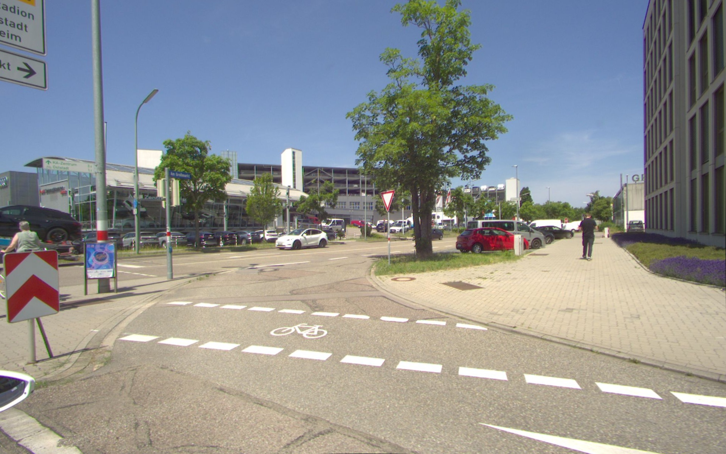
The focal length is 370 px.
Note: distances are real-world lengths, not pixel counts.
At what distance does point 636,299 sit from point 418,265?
6.97 metres

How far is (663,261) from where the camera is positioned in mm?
10189

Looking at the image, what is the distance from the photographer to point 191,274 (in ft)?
43.3

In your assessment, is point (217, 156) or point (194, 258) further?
point (217, 156)

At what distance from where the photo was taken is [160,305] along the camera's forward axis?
25.8 feet

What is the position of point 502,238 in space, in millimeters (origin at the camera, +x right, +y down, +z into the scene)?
(7684, 236, 20492)

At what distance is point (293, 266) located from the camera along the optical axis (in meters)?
16.1

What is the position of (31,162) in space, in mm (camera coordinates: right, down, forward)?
(-47005, -9672, 52540)

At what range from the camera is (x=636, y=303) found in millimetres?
7346

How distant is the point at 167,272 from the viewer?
46.7ft

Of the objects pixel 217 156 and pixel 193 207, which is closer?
pixel 217 156

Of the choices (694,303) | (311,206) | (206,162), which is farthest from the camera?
(311,206)

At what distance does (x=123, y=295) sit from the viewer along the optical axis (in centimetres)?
911

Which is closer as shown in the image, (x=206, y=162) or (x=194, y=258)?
(x=194, y=258)

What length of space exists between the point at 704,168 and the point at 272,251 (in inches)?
1043

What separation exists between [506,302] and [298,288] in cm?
529

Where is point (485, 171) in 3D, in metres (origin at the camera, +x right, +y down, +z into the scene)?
(5.72, -2.82, 17.35)

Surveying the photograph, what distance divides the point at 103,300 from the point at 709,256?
54.7ft

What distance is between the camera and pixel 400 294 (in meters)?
9.36

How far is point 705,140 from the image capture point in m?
20.1

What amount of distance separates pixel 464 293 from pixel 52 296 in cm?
765

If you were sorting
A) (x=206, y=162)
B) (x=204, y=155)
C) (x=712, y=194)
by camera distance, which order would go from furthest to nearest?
(x=204, y=155) > (x=206, y=162) > (x=712, y=194)

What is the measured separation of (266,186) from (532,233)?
77.8ft
